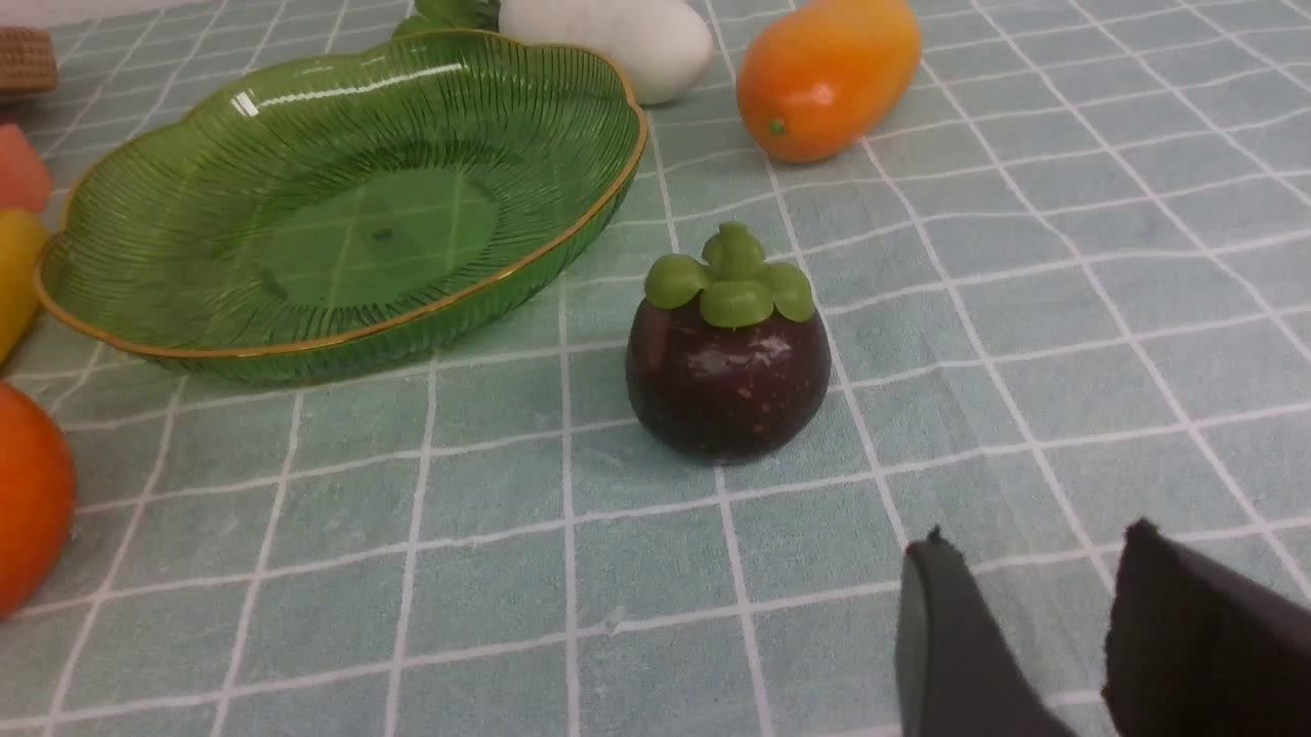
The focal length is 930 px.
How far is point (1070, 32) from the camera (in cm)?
48.4
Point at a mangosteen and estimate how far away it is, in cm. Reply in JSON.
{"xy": [727, 370], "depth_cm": 26.1}
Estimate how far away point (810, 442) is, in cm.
29.7
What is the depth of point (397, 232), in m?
0.420
